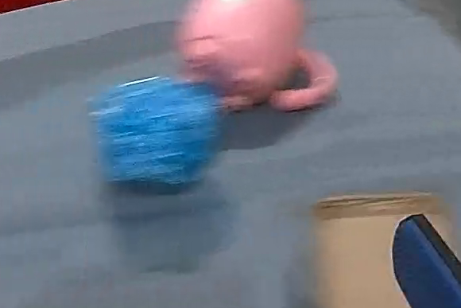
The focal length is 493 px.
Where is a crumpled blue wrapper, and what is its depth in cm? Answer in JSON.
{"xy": [155, 140], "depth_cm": 24.1}
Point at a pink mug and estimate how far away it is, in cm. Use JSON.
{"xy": [245, 40], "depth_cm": 28.8}
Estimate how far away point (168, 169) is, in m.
0.241
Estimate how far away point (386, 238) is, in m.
0.225
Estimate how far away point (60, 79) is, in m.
0.339
